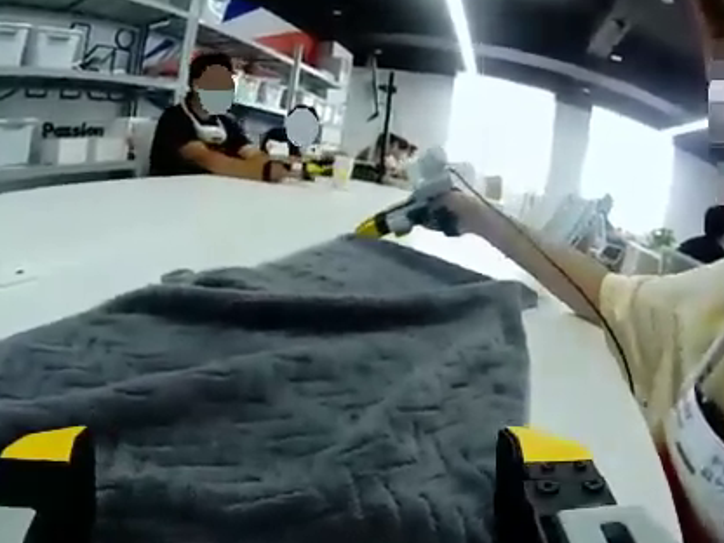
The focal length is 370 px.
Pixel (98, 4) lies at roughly 5 ft from the camera.
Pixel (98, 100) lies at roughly 7 ft from the camera.
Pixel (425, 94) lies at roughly 18 ft from the camera.
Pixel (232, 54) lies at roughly 10 ft from the camera.
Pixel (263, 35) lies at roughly 12 ft from the camera.
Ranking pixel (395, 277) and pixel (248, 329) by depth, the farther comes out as pixel (395, 277).
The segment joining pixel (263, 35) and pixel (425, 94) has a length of 9 ft.
